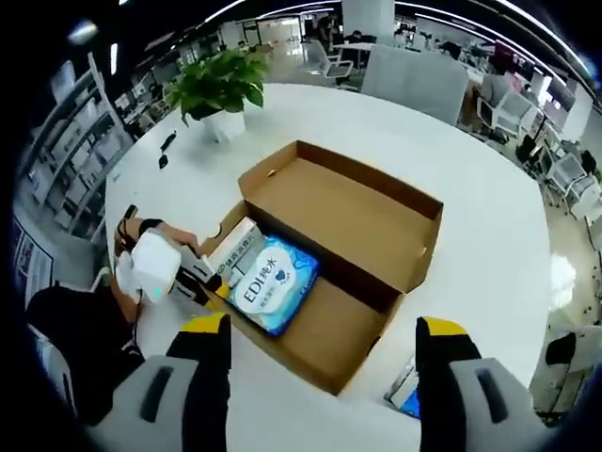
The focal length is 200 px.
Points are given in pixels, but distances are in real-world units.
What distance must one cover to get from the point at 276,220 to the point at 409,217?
8.40 inches

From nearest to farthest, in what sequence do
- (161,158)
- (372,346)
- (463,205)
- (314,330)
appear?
(372,346), (314,330), (463,205), (161,158)

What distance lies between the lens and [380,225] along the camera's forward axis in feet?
0.942

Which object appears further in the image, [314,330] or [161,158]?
[161,158]

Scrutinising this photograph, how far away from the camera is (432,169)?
442 millimetres

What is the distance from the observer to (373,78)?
2.196ft

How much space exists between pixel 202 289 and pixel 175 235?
0.296 feet

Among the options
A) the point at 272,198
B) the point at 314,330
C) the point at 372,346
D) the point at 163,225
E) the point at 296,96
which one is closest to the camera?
the point at 372,346

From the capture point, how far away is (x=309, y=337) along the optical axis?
28.1 cm

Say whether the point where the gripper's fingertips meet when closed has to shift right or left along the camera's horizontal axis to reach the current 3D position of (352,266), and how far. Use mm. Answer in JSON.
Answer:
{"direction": "right", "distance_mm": 36}

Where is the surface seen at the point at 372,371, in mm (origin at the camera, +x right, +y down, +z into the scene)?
(87, 221, 243)

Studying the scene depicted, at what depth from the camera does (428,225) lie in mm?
287

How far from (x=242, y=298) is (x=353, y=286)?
0.172m

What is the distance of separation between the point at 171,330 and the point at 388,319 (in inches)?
16.22

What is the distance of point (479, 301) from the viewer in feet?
0.874

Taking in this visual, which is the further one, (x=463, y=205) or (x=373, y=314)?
(x=463, y=205)

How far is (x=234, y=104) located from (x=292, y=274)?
0.529 meters

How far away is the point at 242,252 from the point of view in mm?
330

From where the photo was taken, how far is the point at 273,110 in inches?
27.21

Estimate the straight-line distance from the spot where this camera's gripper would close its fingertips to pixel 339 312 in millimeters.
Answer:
189

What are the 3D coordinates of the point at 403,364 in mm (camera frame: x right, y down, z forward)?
(141, 216, 240)

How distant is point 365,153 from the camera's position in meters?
0.489

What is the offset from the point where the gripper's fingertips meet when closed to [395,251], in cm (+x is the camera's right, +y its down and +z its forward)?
(9.9, -2.5, 13.1)

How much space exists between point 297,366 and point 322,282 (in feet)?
0.485

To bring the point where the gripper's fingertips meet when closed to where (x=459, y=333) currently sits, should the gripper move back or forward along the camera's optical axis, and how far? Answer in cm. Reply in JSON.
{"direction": "back", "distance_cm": 5.9}

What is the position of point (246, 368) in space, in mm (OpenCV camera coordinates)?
(-117, 233, 258)
